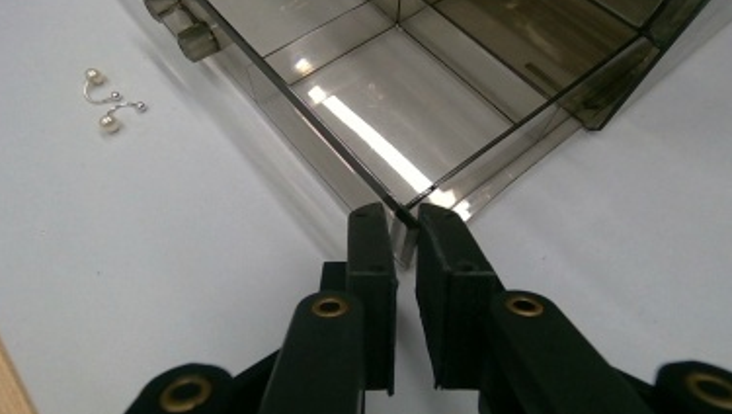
**In terms of distance from the camera, does the point at [418, 321] exceed the drawer @ [410, 82]? Write 1 for yes and 0 for no.**
0

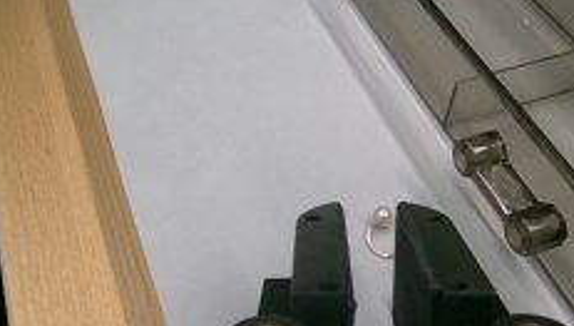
**In terms of distance from the camera, does the point at [505, 322] exceed the point at [177, 133]? Write 1 for yes and 0 for no.**
0

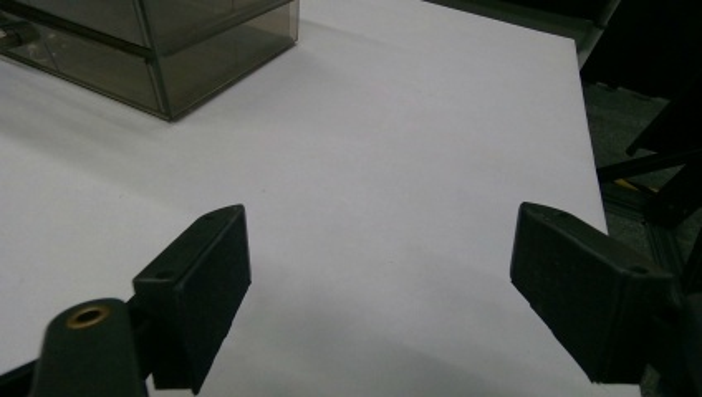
**In terms of distance from the camera, does the point at [595, 108] exceed the box @ [156, 50]? Write 1 for yes and 0 for no.**
1

